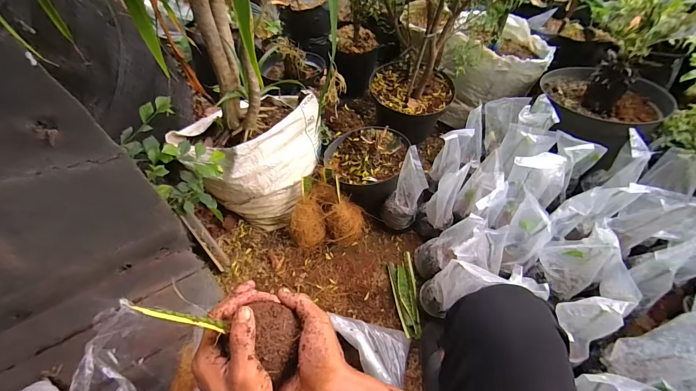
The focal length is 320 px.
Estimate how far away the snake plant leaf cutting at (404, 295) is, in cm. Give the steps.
Edges: (403, 254), (419, 338)
Real size ≈ 20.6 cm
Size in the image = √((419 - 403)² + (338 - 254)²) = 86 px
Distance = focal length · real size / size in the image = 320 · 20.6 / 86 = 76.7 cm
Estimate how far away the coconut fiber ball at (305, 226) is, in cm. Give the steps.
Edges: (303, 197), (311, 249)
Real size ≈ 14.0 cm
Size in the image = √((311 - 303)² + (249 - 197)²) = 53 px
Distance = focal length · real size / size in the image = 320 · 14.0 / 53 = 84.5 cm
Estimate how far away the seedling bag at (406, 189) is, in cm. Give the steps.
Edges: (417, 150), (384, 223)
Real size ≈ 20.1 cm
Size in the image = √((417 - 384)² + (223 - 150)²) = 80 px
Distance = focal length · real size / size in the image = 320 · 20.1 / 80 = 80.4 cm
